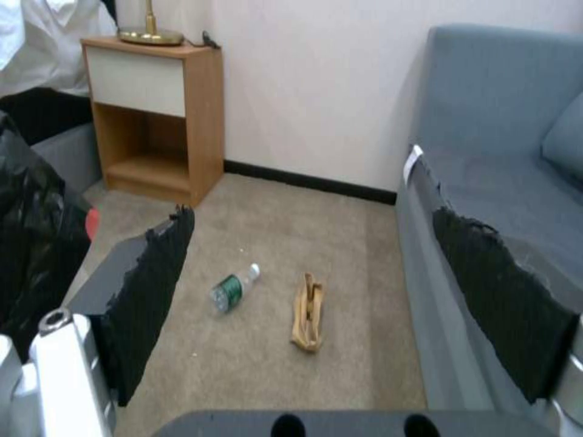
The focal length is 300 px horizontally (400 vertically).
- What is the true 3D distance from the small green bottle at <234, 289> to the tan peel-like scrap at <307, 311>?
- 205 millimeters
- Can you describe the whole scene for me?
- A robot gripper with dark, rough-edged fingers is held over a beige carpet in a room with a pale wall. A plastic bottle with a green label and a crumpled tan item lie on the floor. A wooden nightstand with a brass-colored lamp base stands at the back left, a grey sofa is on the right, and a black plastic bag is on the left.
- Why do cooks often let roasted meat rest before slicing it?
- Resting helps the meat hold on to more of its juices when it is cut.
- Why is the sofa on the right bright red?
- The sofa on the right isn't red; it's a bluish grey.
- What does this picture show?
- It shows a gripper's view of a carpeted room with a bottle and a crumpled tan item on the floor, between a nightstand and a grey sofa.
